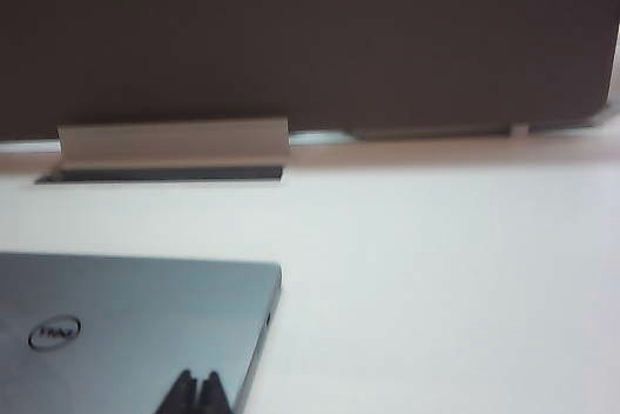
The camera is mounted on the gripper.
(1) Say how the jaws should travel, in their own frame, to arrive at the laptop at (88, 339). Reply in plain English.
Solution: The TCP reaches the laptop at (88, 339) after a tool-frame translation of 12 cm to the left, 24 cm down and 23 cm forward.
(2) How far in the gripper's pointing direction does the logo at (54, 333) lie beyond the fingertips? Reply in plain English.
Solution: Projected onto the approach axis, the distance from the fingertips to the logo at (54, 333) comes to 24 cm.
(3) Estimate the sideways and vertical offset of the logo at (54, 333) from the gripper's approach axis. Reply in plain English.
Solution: The alignment correction needed for the logo at (54, 333) in the tool frame is 15 cm to the left and 24 cm down.
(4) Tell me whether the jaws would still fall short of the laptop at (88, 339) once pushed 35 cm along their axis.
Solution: no
